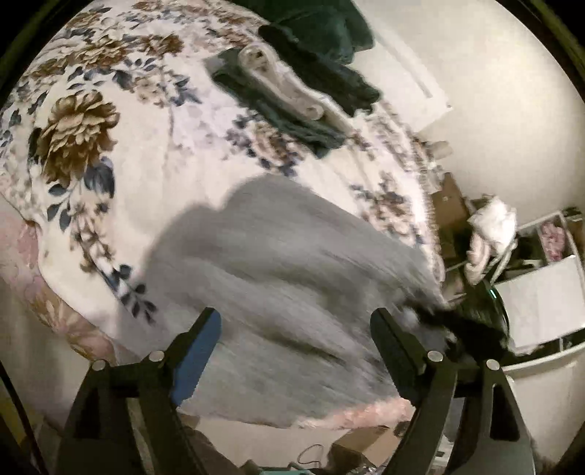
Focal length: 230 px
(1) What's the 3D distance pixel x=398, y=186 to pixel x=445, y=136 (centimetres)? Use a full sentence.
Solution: The estimated distance from pixel x=445, y=136 to pixel x=398, y=186 is 147.8 cm.
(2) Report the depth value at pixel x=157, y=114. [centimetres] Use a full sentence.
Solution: The picture puts pixel x=157, y=114 at a depth of 24.8 cm.
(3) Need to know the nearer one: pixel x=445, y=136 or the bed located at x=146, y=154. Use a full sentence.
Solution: Out of pixel x=445, y=136 and the bed located at x=146, y=154, closest to the camera is the bed located at x=146, y=154.
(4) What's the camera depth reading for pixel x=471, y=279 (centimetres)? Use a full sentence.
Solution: By my estimate, pixel x=471, y=279 is 147.5 cm from the camera.
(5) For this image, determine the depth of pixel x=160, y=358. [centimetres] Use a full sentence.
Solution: The picture puts pixel x=160, y=358 at a depth of 6.8 cm.
